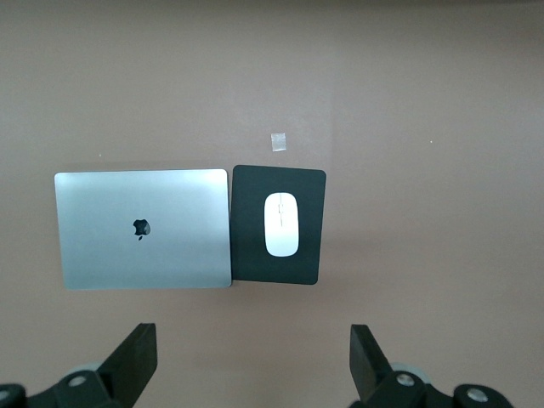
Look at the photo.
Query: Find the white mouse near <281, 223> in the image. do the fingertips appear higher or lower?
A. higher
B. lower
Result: B. lower
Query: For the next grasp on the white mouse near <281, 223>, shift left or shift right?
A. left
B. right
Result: B. right
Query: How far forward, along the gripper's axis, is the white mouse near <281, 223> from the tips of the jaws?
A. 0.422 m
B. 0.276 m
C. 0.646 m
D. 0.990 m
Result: A. 0.422 m
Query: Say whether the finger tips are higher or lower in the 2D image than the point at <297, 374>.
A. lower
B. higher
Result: B. higher
